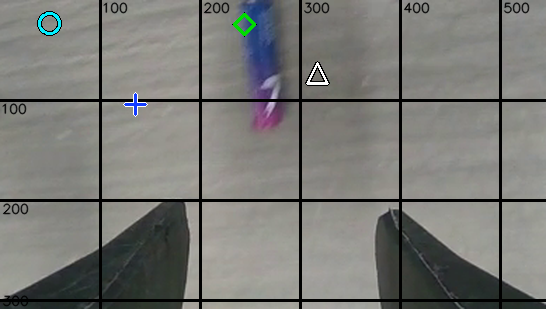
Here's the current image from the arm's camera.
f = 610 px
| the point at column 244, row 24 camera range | 21 cm. |
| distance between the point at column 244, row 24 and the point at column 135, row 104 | 5 cm. |
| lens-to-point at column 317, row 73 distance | 21 cm. |
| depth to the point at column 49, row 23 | 23 cm. |
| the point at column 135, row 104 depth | 23 cm. |
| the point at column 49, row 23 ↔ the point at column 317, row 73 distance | 10 cm. |
